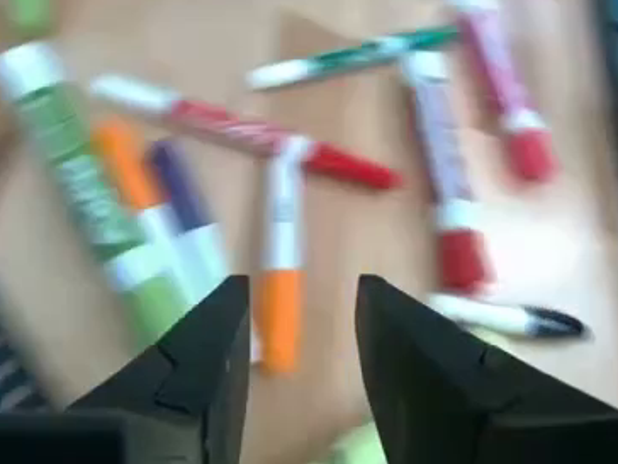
how far away is the surface at [146, 284] from the camera in this shot
Give it in centimeters. Return JSON. -> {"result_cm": 17.5}
The surface at [14, 359] and the surface at [185, 248]: how much farther off is the second one, in centimeters? Return JSON. -> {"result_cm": 5.7}
From the camera, how far is the surface at [325, 373], in centimeters? Return JSON. -> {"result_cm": 21.2}
Tell me: the surface at [408, 398] or the surface at [253, 412], which is nearer the camera? Return JSON. -> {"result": "surface at [408, 398]"}
What is the depth value of the surface at [106, 7], in centimeters? Return JSON. -> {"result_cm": 21.7}
